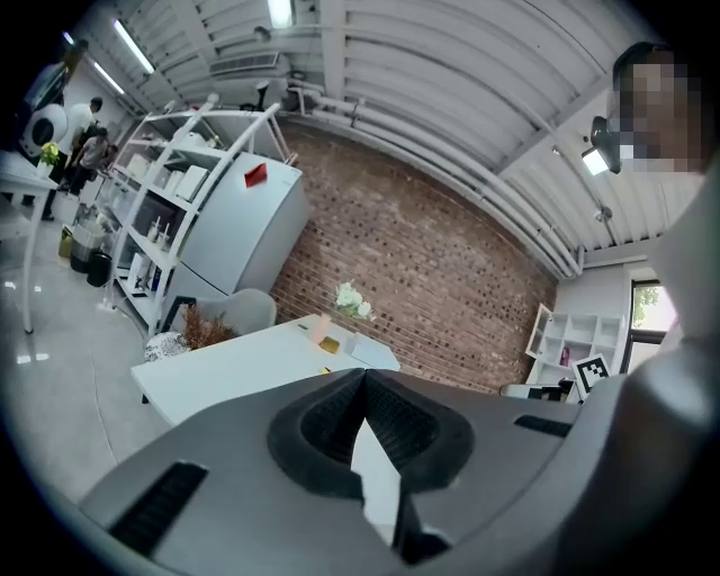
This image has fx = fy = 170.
distance from camera to the spot at x=405, y=137?
[1] 0.84 m
[2] 1.36 m
Answer: [2]
Estimate the distance between the camera and the spot at x=512, y=222.
[1] 6.56 m
[2] 1.59 m
[3] 13.34 m
[4] 3.22 m
Answer: [2]
How far into the scene is the spot at x=395, y=298, counting from the camera?
[1] 0.82 m
[2] 1.56 m
Answer: [2]
